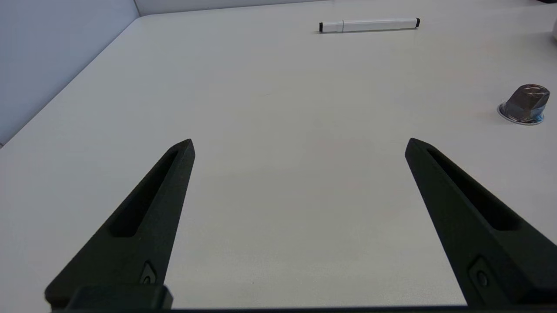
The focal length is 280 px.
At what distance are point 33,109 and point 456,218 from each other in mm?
433

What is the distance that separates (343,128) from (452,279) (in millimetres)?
152

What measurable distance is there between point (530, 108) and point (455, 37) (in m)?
0.203

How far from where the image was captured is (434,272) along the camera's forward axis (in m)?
0.166

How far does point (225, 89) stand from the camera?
13.36 inches

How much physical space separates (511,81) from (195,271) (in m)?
0.372

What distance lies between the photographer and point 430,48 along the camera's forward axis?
38.2 centimetres

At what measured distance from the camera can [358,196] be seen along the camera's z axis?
0.692ft

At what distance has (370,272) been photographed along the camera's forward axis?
0.169 m

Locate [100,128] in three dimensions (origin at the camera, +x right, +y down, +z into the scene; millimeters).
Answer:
(-195, -34, 299)

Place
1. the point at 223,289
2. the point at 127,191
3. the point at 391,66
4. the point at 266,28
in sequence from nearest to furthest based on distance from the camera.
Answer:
the point at 223,289
the point at 127,191
the point at 391,66
the point at 266,28

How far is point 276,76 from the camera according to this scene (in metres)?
0.354

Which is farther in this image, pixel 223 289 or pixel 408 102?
pixel 408 102

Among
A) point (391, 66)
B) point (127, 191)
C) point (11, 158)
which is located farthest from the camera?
point (391, 66)

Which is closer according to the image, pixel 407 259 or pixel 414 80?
pixel 407 259

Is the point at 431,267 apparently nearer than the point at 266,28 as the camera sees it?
Yes

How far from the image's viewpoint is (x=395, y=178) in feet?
0.726

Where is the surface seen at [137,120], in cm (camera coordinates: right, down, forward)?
(-15.9, -4.3, 30.5)

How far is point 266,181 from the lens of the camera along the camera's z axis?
0.229 meters

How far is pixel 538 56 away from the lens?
0.345 metres

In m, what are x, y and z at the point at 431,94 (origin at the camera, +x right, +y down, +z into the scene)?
(0.159, -0.070, 0.300)

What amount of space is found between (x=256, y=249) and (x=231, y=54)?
319mm

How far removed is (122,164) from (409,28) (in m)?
0.439
